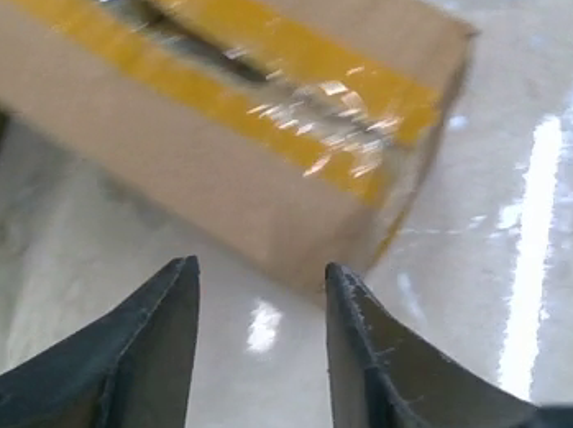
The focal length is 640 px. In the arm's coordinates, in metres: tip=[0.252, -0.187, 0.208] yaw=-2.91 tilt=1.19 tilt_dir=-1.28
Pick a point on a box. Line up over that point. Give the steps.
Box: pixel (261, 87)
Spot straight below the gripper: (324, 345)
Gap right in the image ~ -0.011 m
Gap up in the image ~ 0.077 m
Image right, in the arm's axes = (cos(yaw), sin(yaw)) = (cos(-2.91), sin(-2.91)) = (-0.973, -0.230)
Image up, in the arm's axes = (-sin(yaw), cos(yaw)) = (0.230, -0.973)
Move = gap right * image right + gap up * image up = -0.011 * (-0.973, -0.230) + 0.077 * (0.230, -0.973) = (0.028, -0.072) m
Goal = tip + move = (0.252, -0.187) + (0.028, -0.072) = (0.280, -0.259) m
Distance to move = sqrt(0.028**2 + (-0.072)**2) = 0.077 m
Lined up already (within 0.02 m)? 0.077 >= 0.02, so no
